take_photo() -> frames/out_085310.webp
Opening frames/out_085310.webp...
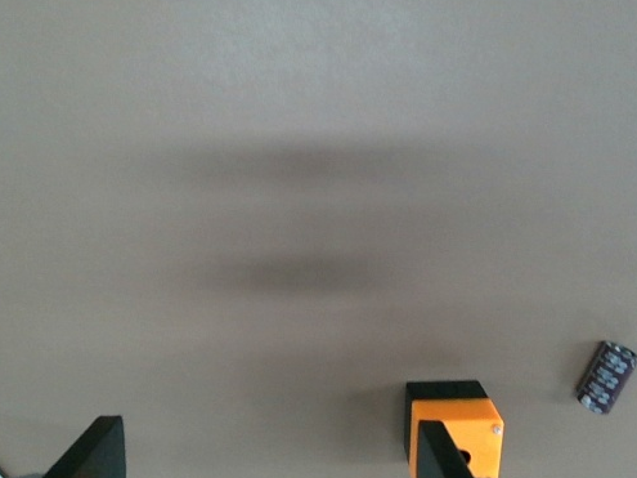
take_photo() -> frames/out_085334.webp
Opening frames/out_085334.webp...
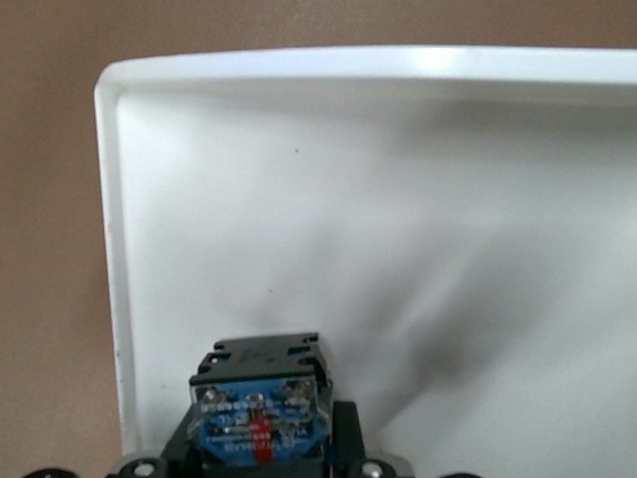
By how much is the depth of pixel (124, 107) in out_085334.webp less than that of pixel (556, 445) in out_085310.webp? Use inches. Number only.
14.1
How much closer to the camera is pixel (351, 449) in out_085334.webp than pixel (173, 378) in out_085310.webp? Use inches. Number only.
13.5
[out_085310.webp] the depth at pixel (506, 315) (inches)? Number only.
18.0
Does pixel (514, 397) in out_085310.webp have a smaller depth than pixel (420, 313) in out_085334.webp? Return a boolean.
False
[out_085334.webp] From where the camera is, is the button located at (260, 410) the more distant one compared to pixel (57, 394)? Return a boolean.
False
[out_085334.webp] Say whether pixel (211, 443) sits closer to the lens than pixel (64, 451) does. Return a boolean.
True
